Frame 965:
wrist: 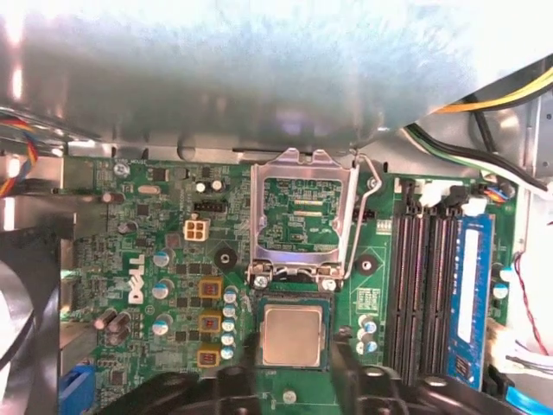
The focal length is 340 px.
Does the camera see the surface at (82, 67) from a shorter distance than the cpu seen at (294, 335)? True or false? True
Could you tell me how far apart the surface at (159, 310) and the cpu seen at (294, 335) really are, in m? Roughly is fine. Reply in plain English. In the real scene, the surface at (159, 310) and the cpu seen at (294, 335) are separated by 0.07 m, point to point.
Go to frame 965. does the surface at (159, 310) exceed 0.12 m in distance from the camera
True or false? True
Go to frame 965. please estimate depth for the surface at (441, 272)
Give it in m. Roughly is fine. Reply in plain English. The camera depth at the surface at (441, 272) is 0.18 m.
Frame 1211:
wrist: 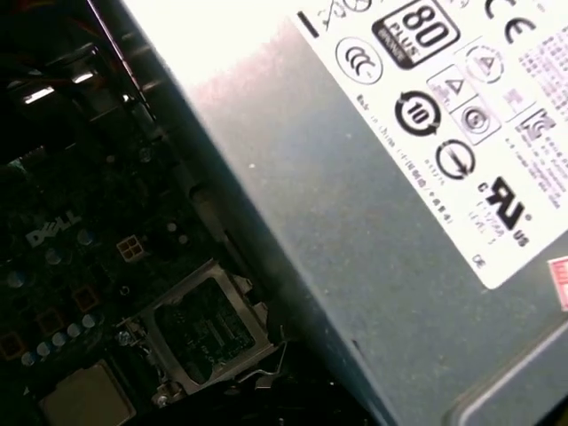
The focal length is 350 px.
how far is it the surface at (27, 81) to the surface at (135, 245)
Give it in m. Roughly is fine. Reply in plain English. As the crow flies, the surface at (27, 81) to the surface at (135, 245) is 0.08 m.
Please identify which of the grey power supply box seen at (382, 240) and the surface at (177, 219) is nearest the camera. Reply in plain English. Of the grey power supply box seen at (382, 240) and the surface at (177, 219), the camera is closer to the grey power supply box seen at (382, 240).
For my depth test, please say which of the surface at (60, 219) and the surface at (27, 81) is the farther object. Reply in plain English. Ranking the surface at (60, 219) and the surface at (27, 81) by depth, the farther comes out as the surface at (60, 219).
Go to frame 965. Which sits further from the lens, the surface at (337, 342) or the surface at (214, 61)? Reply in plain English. For the surface at (214, 61) versus the surface at (337, 342), the deeper object is the surface at (337, 342).
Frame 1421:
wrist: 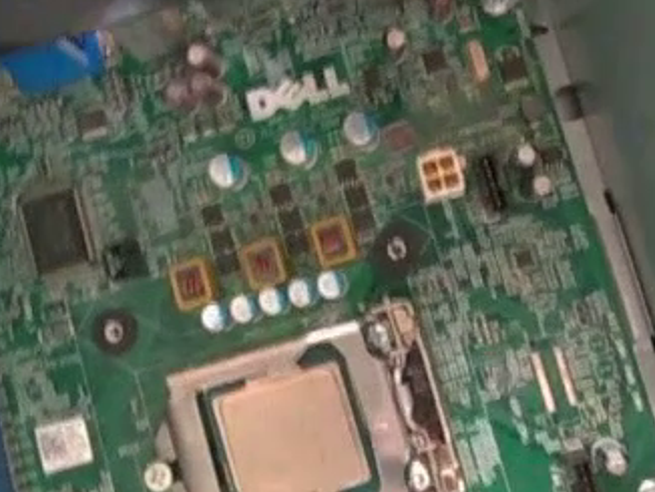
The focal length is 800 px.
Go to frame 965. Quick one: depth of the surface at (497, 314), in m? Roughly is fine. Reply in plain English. The distance from the camera to the surface at (497, 314) is 0.19 m.
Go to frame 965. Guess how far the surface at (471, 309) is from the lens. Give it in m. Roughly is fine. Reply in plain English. From where the picture was taken, the surface at (471, 309) is about 0.16 m away.
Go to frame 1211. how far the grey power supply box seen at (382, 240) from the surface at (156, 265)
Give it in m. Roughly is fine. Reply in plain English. The Euclidean distance from the grey power supply box seen at (382, 240) to the surface at (156, 265) measures 0.15 m.
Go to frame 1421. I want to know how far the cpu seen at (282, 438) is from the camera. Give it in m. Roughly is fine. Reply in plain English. The camera sees the cpu seen at (282, 438) at a depth of 0.20 m.
